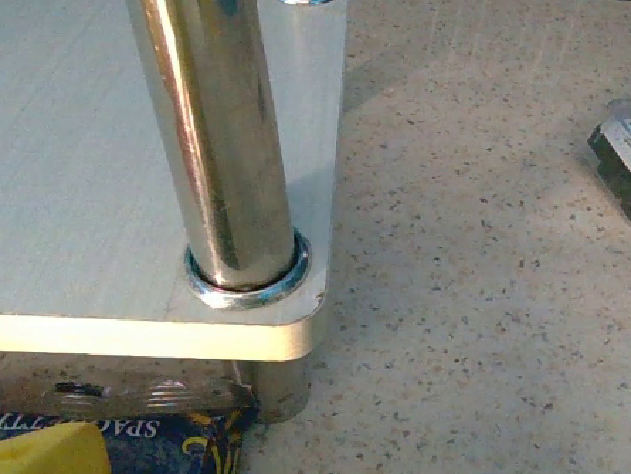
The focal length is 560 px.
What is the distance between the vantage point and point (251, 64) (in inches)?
4.07

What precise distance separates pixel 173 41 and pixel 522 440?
0.500 ft

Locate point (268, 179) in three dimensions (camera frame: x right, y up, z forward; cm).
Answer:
(-1.0, 1.2, 11.9)

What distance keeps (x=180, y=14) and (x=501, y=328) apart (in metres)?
0.158

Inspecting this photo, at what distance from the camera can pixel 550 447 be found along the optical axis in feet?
0.554

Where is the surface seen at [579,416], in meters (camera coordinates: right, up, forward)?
(0.088, -0.060, 0.176)

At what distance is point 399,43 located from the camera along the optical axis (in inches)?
13.76

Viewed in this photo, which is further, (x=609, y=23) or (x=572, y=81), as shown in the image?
(x=609, y=23)

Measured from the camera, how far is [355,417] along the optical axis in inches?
7.01

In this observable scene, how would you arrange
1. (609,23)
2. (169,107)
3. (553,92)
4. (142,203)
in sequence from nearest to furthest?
(169,107) → (142,203) → (553,92) → (609,23)

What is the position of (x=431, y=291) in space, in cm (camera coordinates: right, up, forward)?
(4.6, -2.1, 21.3)

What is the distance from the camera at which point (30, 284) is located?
13.6cm

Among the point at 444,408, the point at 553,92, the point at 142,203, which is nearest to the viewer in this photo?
the point at 142,203

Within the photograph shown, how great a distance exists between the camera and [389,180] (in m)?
0.258

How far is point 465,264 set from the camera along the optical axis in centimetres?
22.2

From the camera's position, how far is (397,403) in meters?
0.181

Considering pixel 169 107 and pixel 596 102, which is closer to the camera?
pixel 169 107

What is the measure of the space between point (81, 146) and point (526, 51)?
0.283 meters

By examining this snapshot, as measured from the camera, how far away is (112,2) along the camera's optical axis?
0.236 meters

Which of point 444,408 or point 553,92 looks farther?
point 553,92

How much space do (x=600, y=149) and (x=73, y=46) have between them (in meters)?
0.227

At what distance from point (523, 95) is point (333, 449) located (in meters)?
0.232

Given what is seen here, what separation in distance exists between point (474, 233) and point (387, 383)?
83mm
